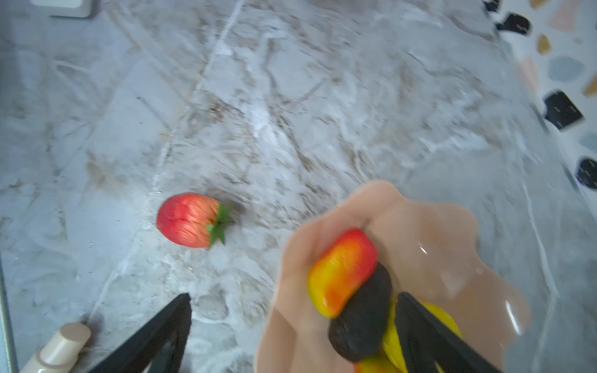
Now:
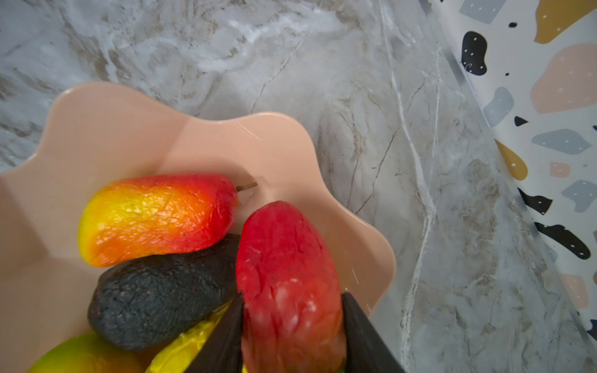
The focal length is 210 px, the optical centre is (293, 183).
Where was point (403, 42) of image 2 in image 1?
[532, 160]
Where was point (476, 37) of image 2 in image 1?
[594, 164]
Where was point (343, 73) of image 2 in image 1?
[488, 178]
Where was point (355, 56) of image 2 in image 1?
[497, 167]
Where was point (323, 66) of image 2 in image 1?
[475, 172]
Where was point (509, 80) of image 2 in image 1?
out of view
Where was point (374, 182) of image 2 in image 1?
[509, 261]
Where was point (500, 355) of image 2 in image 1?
out of view
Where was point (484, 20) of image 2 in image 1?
out of view
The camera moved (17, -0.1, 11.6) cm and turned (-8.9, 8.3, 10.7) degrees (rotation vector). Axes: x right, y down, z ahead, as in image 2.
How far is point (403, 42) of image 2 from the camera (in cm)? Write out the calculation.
In image 1: (532, 160)
Lens distortion: small, but non-square pixels can throw off triangulation
Depth by eye ≈ 22.5 cm
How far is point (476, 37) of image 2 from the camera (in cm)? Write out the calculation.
In image 1: (594, 164)
Lens distortion: small, but non-square pixels can throw off triangulation
Depth by eye ≈ 24.4 cm
